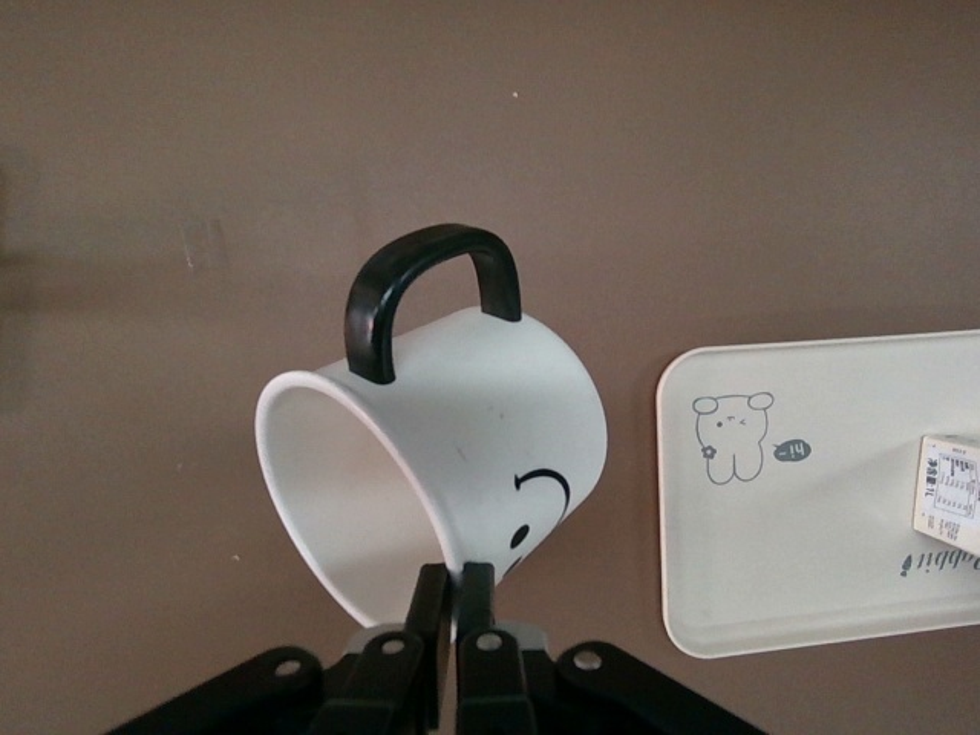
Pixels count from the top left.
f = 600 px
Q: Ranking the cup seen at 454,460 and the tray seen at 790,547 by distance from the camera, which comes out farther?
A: the tray
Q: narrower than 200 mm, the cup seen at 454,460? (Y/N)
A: Y
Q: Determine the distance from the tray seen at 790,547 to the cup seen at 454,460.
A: 37.2 cm
